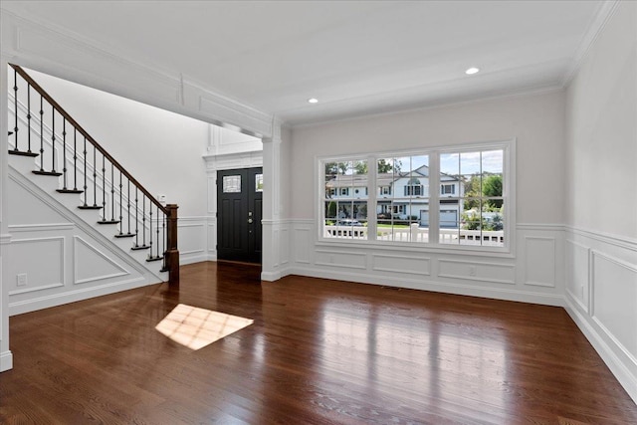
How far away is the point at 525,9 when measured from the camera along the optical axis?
8.12ft

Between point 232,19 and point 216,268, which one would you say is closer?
point 232,19

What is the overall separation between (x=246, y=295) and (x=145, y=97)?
2.75 meters

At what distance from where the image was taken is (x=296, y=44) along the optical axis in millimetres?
2980

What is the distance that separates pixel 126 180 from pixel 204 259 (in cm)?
250

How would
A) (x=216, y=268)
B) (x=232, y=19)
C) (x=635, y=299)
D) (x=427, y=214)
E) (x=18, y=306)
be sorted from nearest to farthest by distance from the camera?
(x=635, y=299) → (x=232, y=19) → (x=18, y=306) → (x=427, y=214) → (x=216, y=268)

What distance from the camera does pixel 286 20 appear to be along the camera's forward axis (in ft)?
8.55

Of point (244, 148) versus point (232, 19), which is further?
point (244, 148)

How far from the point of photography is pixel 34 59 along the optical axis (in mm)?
2525

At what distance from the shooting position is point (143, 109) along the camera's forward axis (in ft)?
20.8

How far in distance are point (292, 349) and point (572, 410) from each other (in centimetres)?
193

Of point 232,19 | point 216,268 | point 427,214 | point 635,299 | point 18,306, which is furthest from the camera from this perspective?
point 216,268

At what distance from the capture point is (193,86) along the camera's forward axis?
12.4 feet

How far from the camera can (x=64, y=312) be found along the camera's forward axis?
146 inches

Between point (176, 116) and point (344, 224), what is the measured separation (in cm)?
448

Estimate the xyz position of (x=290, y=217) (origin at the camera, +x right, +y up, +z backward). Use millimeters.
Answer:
(-520, -91, -5883)

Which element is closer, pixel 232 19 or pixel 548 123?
pixel 232 19

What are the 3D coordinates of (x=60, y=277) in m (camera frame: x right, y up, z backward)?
(-3.21, -0.80, -3.99)

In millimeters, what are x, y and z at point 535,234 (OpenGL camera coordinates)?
(2757, -278, -4070)

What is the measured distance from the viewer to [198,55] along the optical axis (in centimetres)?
317

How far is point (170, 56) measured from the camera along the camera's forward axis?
10.4 ft

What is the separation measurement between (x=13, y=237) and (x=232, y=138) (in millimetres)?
4433

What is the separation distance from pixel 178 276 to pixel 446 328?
4.33 meters
